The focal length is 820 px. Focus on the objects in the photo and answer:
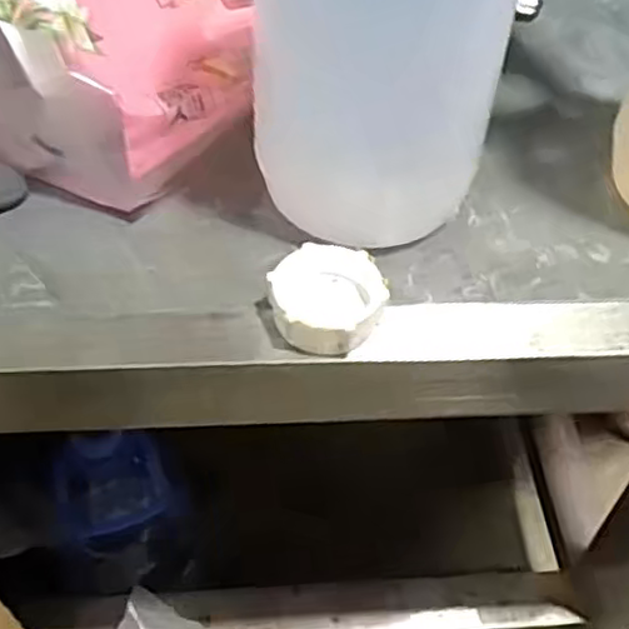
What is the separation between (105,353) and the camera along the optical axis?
0.923 ft

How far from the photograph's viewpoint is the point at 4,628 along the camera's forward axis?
441 millimetres

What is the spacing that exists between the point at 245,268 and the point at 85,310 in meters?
0.059

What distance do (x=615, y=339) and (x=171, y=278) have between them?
0.534 feet

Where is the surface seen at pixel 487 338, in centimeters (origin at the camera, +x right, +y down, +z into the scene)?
(6.1, 0.8, 29.2)

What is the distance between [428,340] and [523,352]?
3.3 centimetres

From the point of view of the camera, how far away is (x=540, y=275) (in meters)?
0.312

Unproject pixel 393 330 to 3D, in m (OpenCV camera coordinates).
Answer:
(0.028, 0.006, 0.293)

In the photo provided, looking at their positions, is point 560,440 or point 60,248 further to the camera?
point 560,440

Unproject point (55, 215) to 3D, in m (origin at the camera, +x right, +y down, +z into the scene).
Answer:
(-0.100, -0.038, 0.319)

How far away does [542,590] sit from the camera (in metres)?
0.563

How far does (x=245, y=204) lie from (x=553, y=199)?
0.421 ft

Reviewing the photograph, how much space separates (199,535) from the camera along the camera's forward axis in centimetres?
62.6

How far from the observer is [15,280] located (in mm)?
299

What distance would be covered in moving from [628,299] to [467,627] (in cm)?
32.4

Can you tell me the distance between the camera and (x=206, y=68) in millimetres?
328

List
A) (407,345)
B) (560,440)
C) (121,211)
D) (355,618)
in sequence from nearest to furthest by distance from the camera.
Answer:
(407,345) < (121,211) < (355,618) < (560,440)

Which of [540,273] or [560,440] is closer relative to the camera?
[540,273]

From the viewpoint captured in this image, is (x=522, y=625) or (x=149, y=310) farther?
(x=522, y=625)

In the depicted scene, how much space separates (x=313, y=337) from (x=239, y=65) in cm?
13.0

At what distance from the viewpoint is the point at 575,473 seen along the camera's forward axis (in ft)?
2.068

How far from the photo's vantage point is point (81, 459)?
496 millimetres

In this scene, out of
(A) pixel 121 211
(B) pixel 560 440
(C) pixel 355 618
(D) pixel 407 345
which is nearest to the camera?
(D) pixel 407 345
